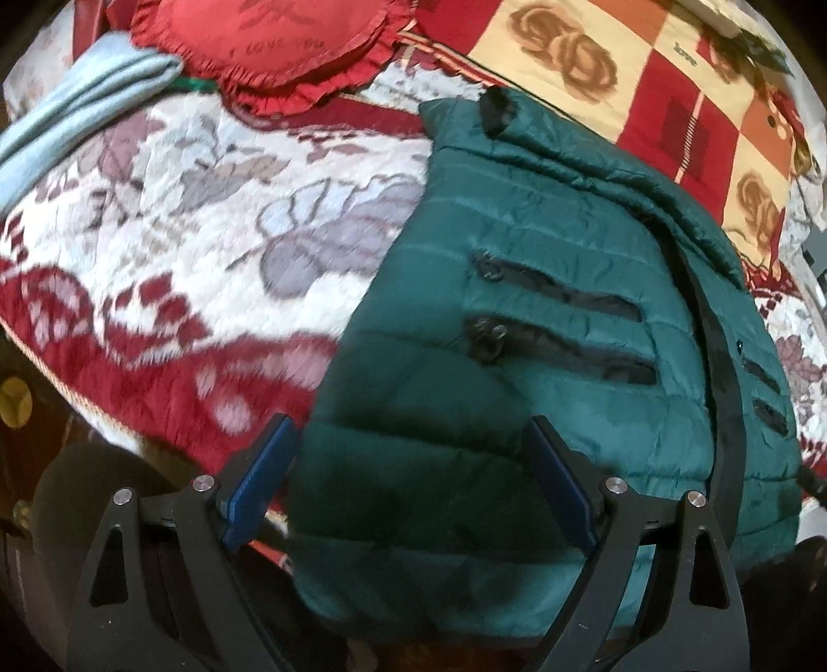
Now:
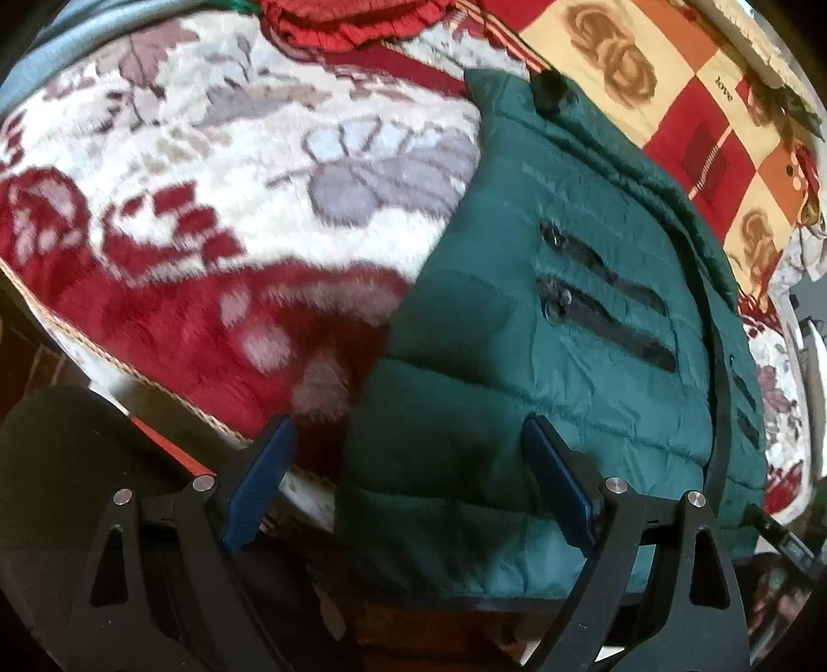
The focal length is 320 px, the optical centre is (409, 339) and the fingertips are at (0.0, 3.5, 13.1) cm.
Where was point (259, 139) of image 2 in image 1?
[221, 223]
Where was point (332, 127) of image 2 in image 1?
[284, 200]
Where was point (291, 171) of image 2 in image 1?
[246, 252]
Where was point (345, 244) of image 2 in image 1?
[288, 316]
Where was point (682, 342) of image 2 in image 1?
[663, 347]
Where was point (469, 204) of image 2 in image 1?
[393, 256]
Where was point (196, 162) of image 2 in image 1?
[171, 252]
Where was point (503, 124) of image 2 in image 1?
[442, 159]
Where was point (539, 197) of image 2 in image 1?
[471, 229]
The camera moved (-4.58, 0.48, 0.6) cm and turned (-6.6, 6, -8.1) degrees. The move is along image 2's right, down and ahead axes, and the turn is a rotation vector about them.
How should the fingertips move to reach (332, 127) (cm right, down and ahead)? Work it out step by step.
In image 1: (284, 200)
Lens distortion: noticeable, but triangulation still works here
With the camera's turn undone = (284, 200) rotated by (6.6, -6, 8.1) degrees = (260, 125)
Shift in x = 260 − 332 = -72 px
Pixels from centre = 260 − 409 = -149 px
Depth = (focal length × move right − pixels from centre × move ahead) / shift = (320 × (-4.58) − (-149) × 0.6) / (-72) = (-1465.6 − (-89.4)) / (-72) = -1376.2 / (-72) = 19.1 cm
Right of the camera ≈ -5.6 cm
Down from the camera ≈ -15.4 cm
Offset = (right, down, depth) − fingertips = (-5.6, -15.4, 19.1) − (0.0, 3.5, 13.1) = (-5.6, -18.9, 6.0) cm
Between the fingers? no
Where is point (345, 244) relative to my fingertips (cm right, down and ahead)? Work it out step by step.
In image 1: (288, 316)
Lens distortion: small
With the camera's turn undone = (288, 316) rotated by (6.6, -6, 8.1) degrees = (253, 256)
Shift in x = 253 − 345 = -92 px
Pixels from centre = 253 − 409 = -156 px
Depth = (focal length × move right − pixels from centre × move ahead) / shift = (320 × (-4.58) − (-156) × 0.6) / (-92) = (-1465.6 − (-93.6)) / (-92) = -1372 / (-92) = 14.9 cm
Right of the camera ≈ -3.2 cm
Down from the camera ≈ -4.6 cm
Offset = (right, down, depth) − fingertips = (-3.2, -4.6, 14.9) − (0.0, 3.5, 13.1) = (-3.2, -8.1, 1.8) cm
Between the fingers? no
